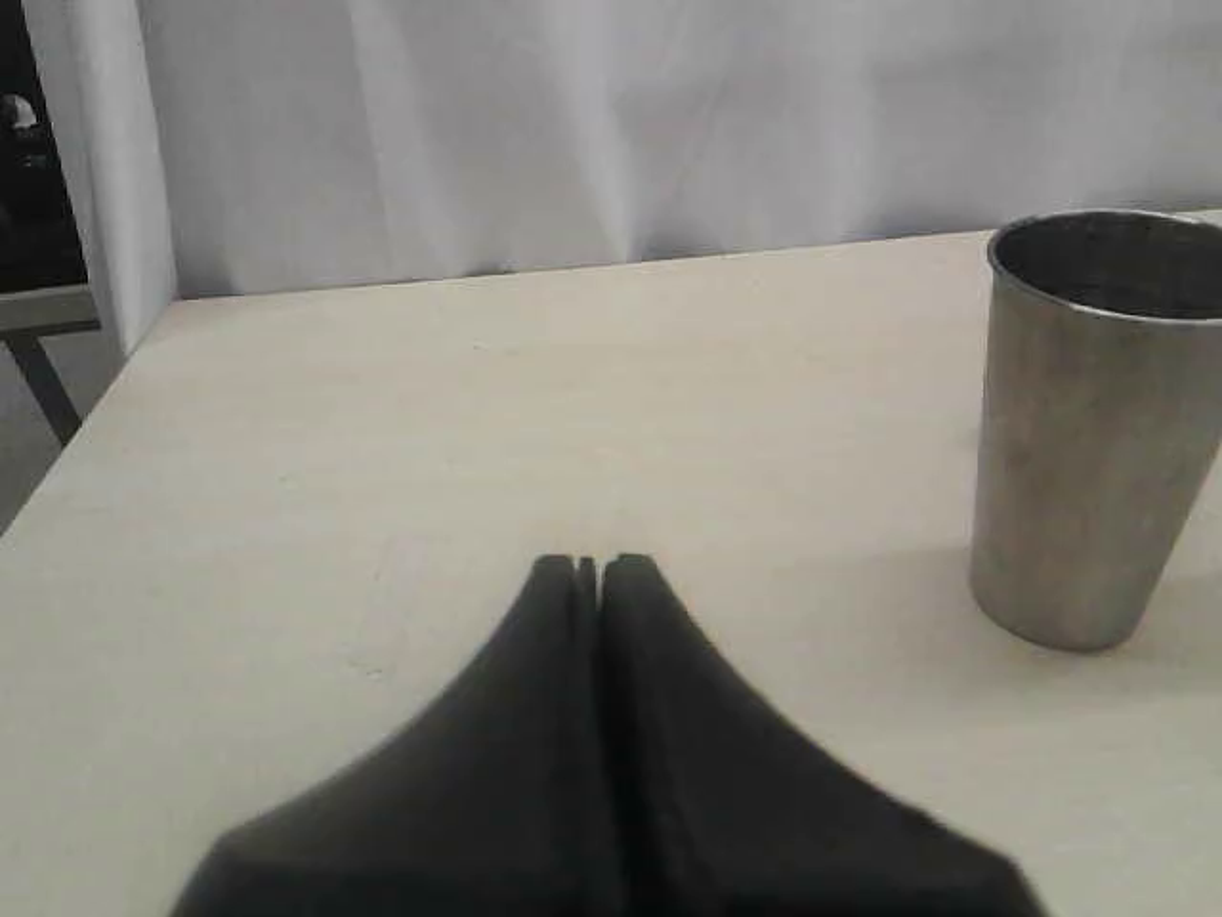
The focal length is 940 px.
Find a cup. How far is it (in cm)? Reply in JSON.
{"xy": [1098, 426], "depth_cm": 29.7}
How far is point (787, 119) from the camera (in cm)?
66.0
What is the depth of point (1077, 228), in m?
0.34
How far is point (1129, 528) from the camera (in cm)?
31.9
